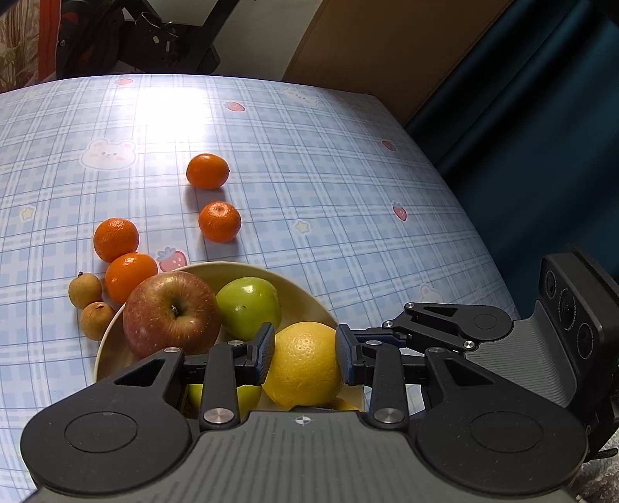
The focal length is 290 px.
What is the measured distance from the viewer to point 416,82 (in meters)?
0.513

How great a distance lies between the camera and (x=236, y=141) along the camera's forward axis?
12.05 inches

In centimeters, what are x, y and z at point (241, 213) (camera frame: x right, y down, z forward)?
(-6.3, -4.4, 26.1)

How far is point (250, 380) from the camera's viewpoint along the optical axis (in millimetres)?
95

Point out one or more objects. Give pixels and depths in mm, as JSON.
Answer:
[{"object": "blue plaid tablecloth", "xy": [329, 163], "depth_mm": 355}]

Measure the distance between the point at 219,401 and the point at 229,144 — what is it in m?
0.294

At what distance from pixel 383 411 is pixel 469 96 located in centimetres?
65.6

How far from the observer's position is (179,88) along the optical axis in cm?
31.6

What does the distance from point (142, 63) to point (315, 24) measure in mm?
742

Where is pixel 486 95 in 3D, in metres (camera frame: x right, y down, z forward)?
(0.367, -0.343, 0.443)

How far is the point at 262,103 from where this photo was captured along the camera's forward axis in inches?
14.50

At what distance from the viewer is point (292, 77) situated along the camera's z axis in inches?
20.85

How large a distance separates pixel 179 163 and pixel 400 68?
19.76 inches

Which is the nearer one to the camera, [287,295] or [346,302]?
[287,295]

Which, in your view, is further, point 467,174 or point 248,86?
point 467,174

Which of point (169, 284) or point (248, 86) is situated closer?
point (169, 284)

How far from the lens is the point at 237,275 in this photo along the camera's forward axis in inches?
8.05

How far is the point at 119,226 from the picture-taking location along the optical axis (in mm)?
172
